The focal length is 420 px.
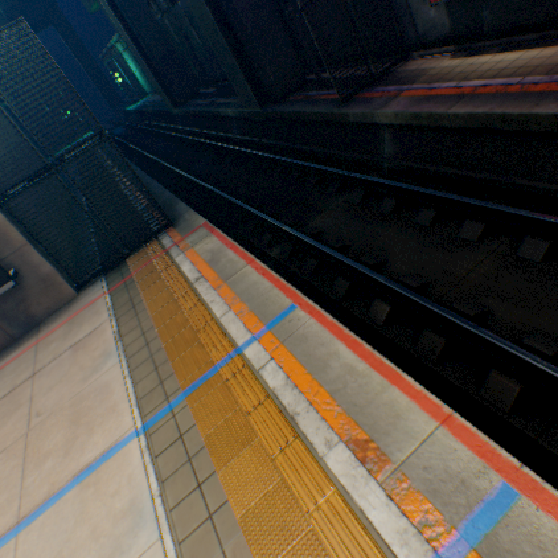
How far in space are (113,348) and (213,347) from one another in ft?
7.00

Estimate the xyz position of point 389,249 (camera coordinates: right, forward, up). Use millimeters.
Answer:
(1941, 7469, 559)

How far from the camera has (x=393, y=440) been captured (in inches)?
143

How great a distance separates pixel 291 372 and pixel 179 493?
1.56 m

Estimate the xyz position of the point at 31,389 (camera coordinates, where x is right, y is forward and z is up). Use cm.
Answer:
(-405, 710, -176)

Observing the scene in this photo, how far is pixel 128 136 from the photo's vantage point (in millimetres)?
35463

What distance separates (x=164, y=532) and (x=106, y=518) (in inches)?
30.6

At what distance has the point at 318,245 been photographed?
7.94m

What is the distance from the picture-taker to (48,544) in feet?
14.9

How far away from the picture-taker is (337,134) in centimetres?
1117

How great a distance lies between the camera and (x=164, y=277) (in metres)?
7.91

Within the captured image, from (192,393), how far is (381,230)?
183 inches

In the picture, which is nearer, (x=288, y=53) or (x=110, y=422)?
(x=110, y=422)

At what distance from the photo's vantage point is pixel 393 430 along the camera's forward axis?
3.70 meters

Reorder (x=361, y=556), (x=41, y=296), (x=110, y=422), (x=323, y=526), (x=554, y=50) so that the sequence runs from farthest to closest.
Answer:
(x=41, y=296) → (x=554, y=50) → (x=110, y=422) → (x=323, y=526) → (x=361, y=556)

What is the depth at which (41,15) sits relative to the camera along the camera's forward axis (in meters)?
49.5

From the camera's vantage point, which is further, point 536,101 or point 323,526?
point 536,101

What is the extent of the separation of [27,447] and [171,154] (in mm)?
18521

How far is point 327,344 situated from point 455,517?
203 cm

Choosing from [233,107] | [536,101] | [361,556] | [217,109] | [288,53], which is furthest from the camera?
[217,109]

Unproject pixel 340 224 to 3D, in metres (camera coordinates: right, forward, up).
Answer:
(1.29, 8.83, 1.19)

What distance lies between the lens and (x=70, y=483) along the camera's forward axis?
503 centimetres
